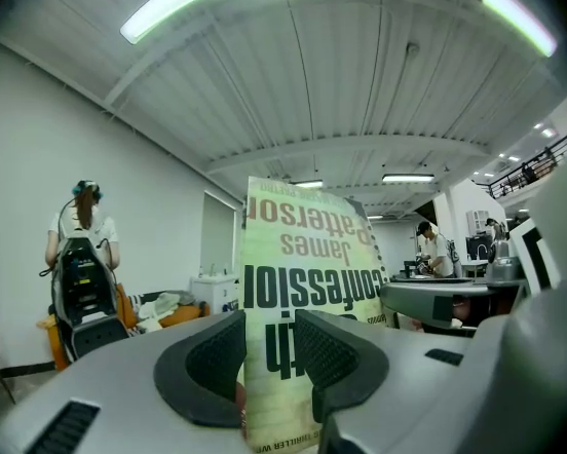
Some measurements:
Could you estimate how far pixel (315,286) is from the camera?
a. 0.18 meters
b. 0.08 meters
c. 0.05 meters
d. 0.12 meters
d.
Could you estimate how far pixel (368,115) is from the camera?
a. 3.06 meters
b. 1.69 meters
b.
Could you estimate how far pixel (263,289) is from the camera?
a. 0.07 meters
b. 0.15 meters
c. 0.05 meters
d. 0.10 meters
d.
